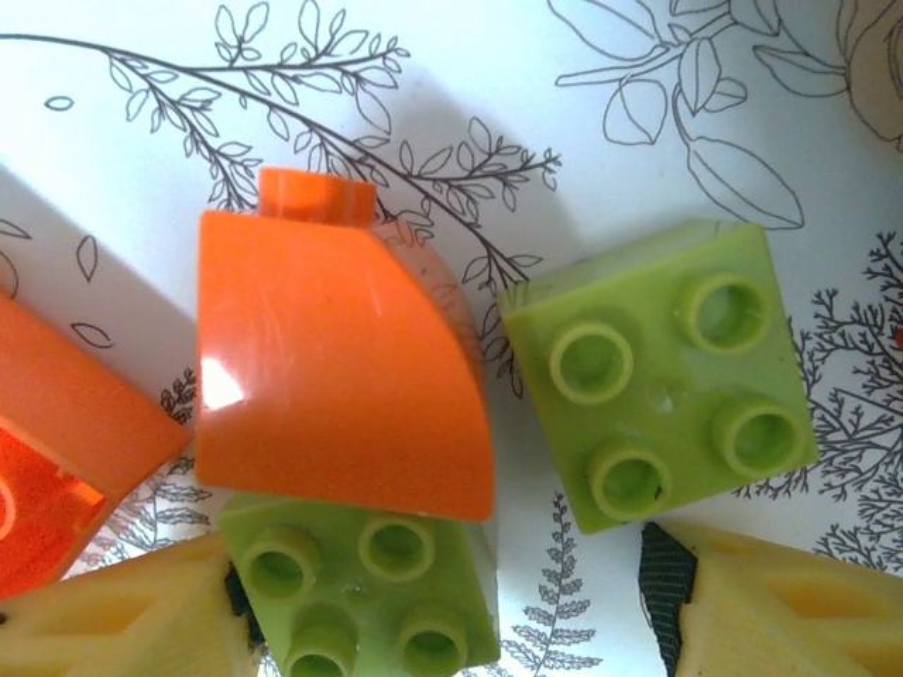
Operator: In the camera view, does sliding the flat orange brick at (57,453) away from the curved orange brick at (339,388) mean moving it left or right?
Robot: left
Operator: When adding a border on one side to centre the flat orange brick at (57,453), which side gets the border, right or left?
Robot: left
